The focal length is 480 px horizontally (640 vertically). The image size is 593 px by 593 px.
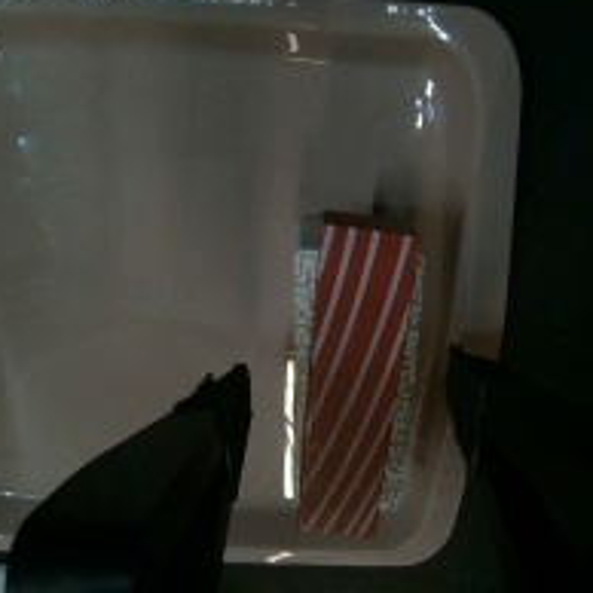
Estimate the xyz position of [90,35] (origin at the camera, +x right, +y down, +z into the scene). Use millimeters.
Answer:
(-54, -51, 131)

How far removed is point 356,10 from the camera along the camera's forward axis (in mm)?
120

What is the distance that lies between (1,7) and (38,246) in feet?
0.16

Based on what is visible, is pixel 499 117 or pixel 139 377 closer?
pixel 499 117

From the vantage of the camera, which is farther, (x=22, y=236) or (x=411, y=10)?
(x=22, y=236)

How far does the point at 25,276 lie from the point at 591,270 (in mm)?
177

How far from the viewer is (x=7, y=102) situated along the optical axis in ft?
0.46

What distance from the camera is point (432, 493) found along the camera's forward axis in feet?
0.55

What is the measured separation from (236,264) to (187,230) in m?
0.02

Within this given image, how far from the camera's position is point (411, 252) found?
0.381 feet

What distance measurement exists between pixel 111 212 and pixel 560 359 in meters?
0.15

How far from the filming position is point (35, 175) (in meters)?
0.14

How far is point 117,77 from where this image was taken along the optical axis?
135mm

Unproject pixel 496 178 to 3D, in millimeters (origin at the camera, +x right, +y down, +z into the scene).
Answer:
(55, -24, 129)

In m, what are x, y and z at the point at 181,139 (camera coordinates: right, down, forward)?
(-0.032, -0.033, 0.138)

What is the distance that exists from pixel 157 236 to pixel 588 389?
147 mm

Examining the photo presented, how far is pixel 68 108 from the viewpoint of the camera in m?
0.14

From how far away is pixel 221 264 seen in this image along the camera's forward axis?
0.15m

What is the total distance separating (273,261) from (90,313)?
0.06 metres

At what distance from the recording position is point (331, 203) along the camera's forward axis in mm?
140

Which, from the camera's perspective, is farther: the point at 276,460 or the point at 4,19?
the point at 276,460
